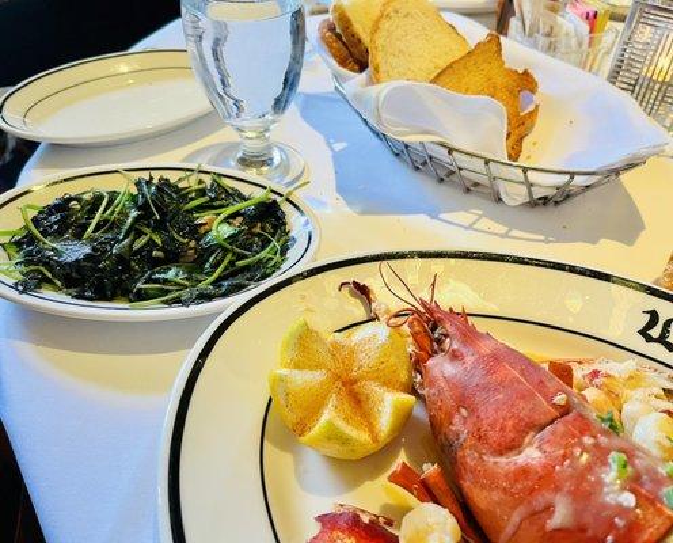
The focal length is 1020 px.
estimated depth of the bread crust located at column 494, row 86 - 711 millimeters.
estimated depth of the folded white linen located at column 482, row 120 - 653 millimeters.
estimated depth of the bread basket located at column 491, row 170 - 649 millimeters.
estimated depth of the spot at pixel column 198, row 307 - 561 millimeters.
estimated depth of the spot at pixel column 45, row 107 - 761 millimeters.
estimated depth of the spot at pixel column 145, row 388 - 551 millimeters.
